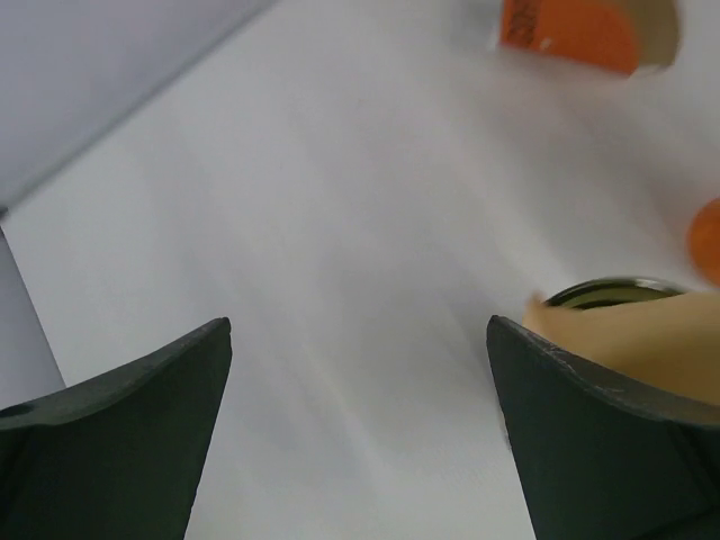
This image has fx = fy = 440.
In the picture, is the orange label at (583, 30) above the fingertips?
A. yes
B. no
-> A
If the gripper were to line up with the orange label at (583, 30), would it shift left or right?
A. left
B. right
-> B
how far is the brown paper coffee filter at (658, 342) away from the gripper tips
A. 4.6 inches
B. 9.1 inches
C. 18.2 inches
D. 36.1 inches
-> A
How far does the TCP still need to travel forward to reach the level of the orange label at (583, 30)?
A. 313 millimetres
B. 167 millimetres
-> A
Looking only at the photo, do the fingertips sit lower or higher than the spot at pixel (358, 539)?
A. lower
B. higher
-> B
